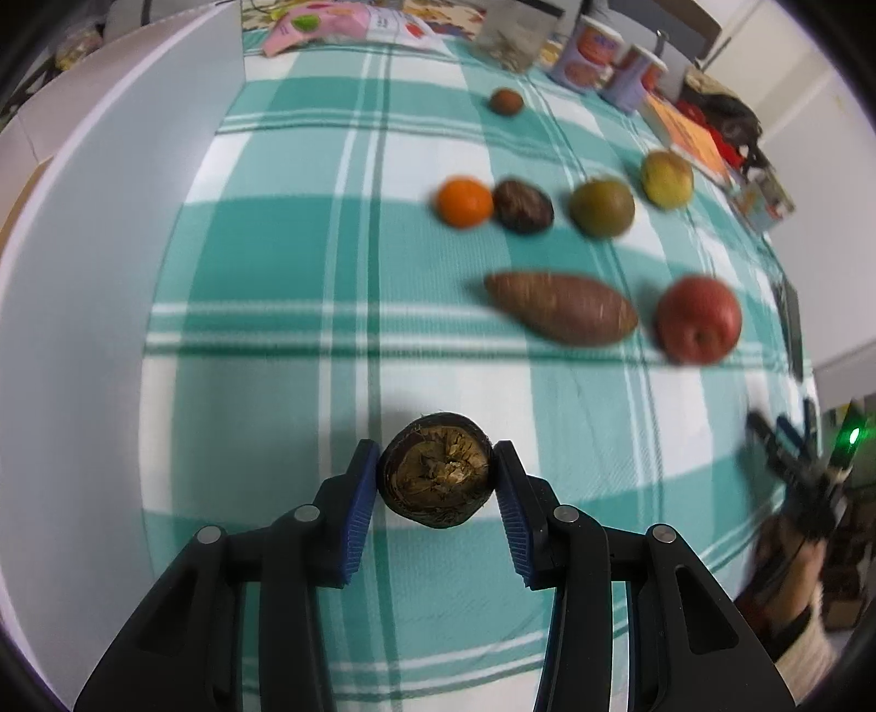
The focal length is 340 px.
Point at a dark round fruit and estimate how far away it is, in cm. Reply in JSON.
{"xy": [433, 470], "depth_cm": 10.3}
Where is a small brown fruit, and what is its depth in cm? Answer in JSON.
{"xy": [506, 102], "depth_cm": 23.1}
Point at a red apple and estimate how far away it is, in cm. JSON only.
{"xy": [698, 313], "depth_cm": 16.4}
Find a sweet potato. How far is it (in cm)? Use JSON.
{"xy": [573, 310], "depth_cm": 15.3}
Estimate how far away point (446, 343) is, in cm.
16.7
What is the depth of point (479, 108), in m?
0.244
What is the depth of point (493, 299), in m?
0.180
